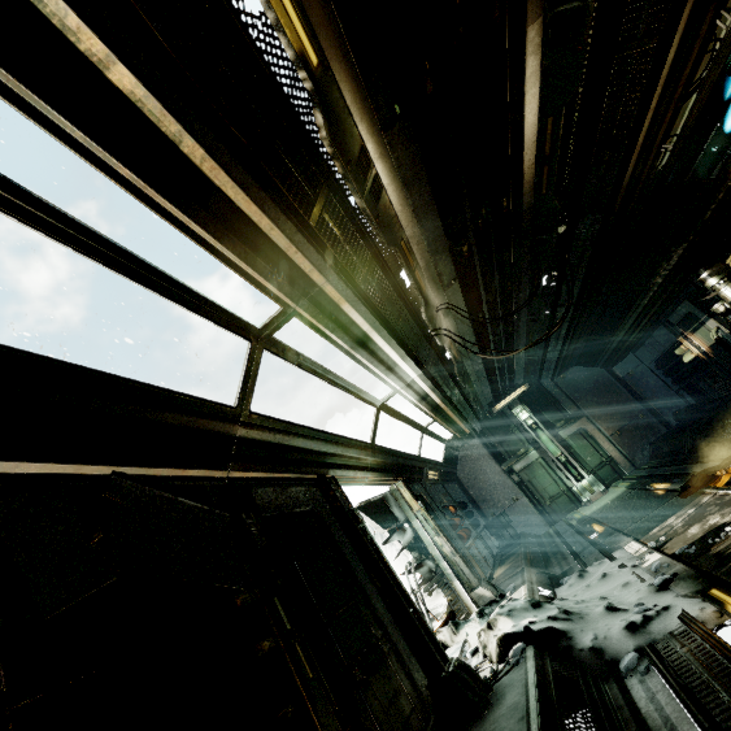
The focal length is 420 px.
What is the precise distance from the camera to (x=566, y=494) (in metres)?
15.2

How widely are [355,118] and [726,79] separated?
5.42m

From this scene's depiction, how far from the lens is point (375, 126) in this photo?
3.50 metres

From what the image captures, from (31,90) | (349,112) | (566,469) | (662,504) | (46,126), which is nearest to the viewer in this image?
(31,90)

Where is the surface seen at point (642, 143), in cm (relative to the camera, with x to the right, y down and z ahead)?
(325, -262, 500)

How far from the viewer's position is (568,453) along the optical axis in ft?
50.8

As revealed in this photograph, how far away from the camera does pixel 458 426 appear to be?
12686 millimetres

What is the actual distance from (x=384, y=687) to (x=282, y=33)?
4.81 metres

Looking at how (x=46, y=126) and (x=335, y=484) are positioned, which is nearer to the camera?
(x=46, y=126)

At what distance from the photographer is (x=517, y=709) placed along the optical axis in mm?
3469

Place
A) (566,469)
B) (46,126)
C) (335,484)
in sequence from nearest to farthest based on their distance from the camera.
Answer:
1. (46,126)
2. (335,484)
3. (566,469)

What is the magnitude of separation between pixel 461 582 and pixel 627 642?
3.92 m

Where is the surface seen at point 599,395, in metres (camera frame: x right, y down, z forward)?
(8.64, 1.10, 15.61)

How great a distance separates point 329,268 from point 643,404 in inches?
613

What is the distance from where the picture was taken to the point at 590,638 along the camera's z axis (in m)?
4.41

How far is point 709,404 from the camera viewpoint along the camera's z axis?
13.4 meters

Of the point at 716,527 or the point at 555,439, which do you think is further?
the point at 555,439

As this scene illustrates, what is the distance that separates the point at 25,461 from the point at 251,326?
73.5 inches

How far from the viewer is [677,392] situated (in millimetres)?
14703

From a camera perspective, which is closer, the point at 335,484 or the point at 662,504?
the point at 335,484

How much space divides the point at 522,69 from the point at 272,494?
15.4 feet

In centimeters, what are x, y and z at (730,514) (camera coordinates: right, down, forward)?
(495, 203, 576)

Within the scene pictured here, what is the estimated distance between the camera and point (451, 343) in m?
8.38
